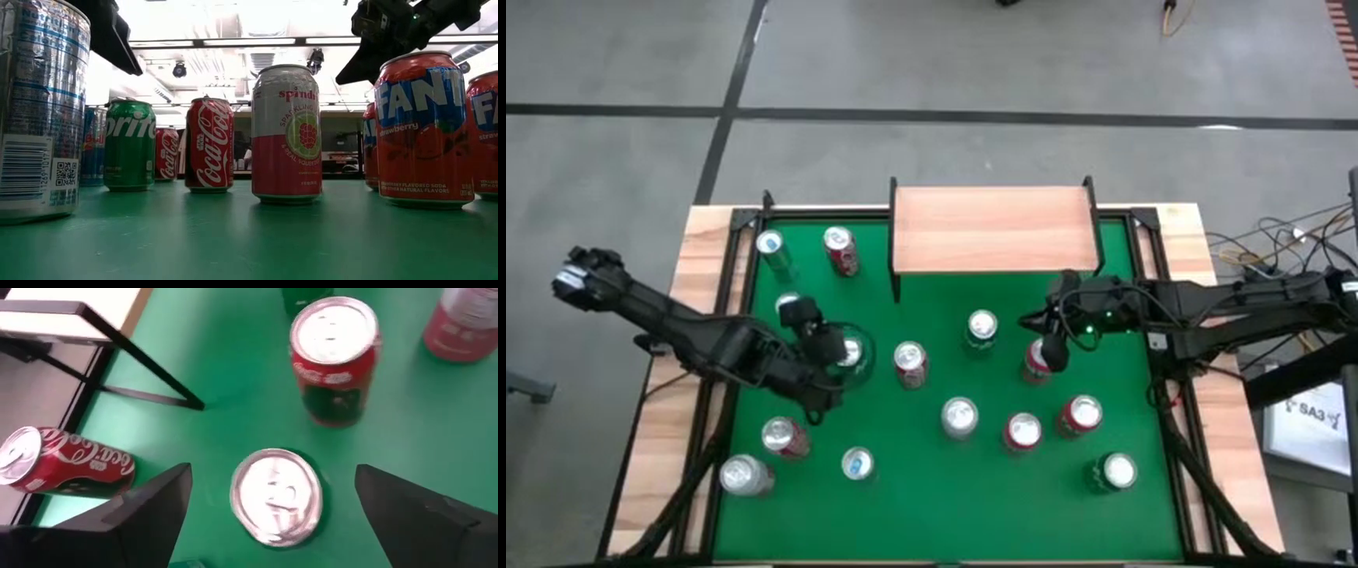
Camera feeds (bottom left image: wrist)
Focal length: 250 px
Given the Coca-Cola can seen at (334,358) and the silver-topped can seen at (277,494), the closer one to the gripper is the silver-topped can.
